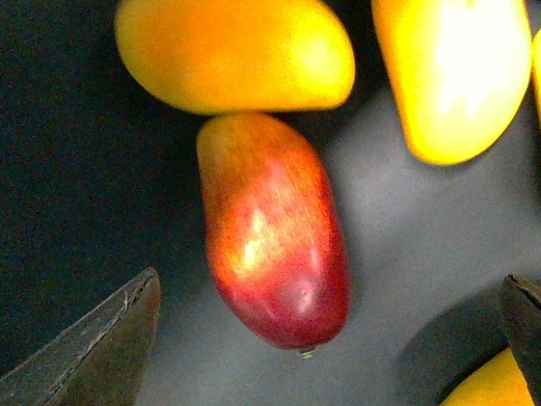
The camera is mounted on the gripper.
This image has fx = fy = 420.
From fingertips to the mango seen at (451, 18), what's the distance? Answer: About 12.3 centimeters.
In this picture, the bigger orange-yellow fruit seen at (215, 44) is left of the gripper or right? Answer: Left.
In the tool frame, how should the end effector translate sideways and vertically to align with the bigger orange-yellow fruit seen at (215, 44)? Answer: Left: 4.2 centimeters and up: 3.7 centimeters.
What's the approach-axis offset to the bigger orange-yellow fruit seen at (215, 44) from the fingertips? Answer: About 10.9 centimeters.
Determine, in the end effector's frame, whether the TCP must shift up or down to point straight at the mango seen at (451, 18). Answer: Up.
